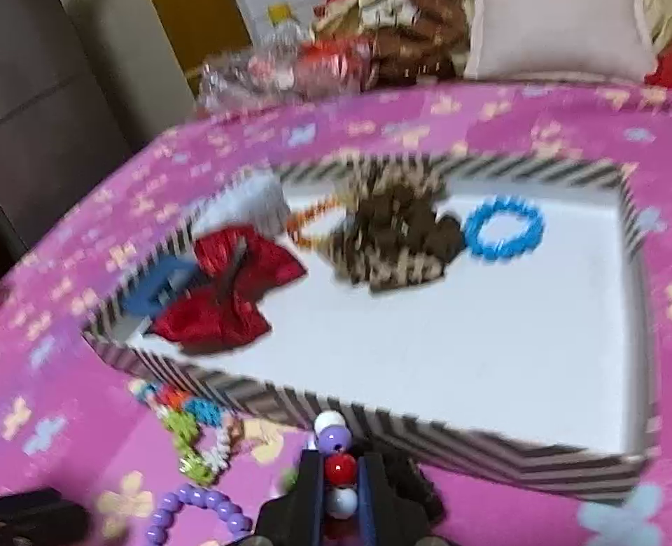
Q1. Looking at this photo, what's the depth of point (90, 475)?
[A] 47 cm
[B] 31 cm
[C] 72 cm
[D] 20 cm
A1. D

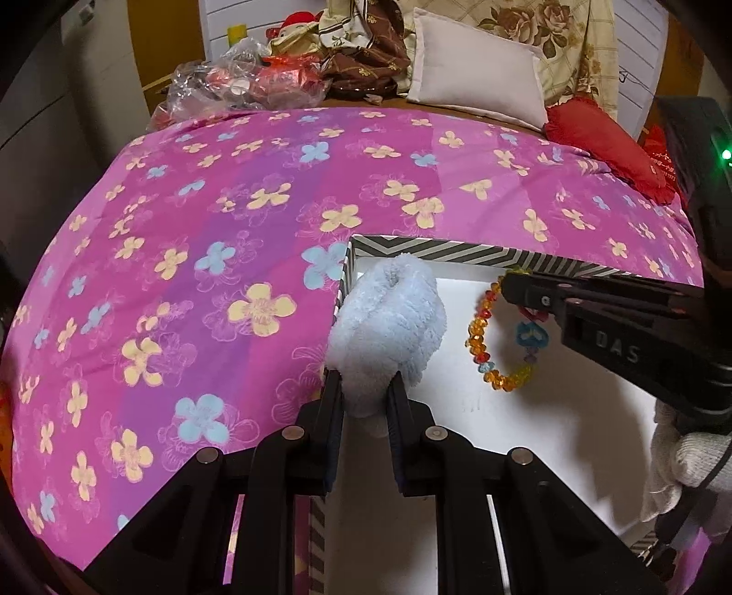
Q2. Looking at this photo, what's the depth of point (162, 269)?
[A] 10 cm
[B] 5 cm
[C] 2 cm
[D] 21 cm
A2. D

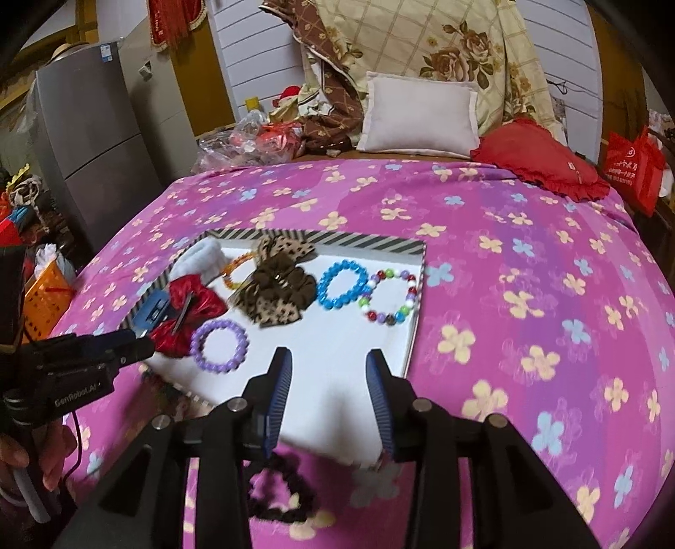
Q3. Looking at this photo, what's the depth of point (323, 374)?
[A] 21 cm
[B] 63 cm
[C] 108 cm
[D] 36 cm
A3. A

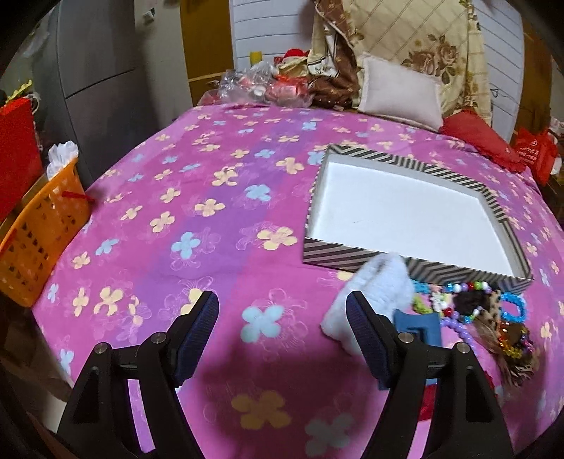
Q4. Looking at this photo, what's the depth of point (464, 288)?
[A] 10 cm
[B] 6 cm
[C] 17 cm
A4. C

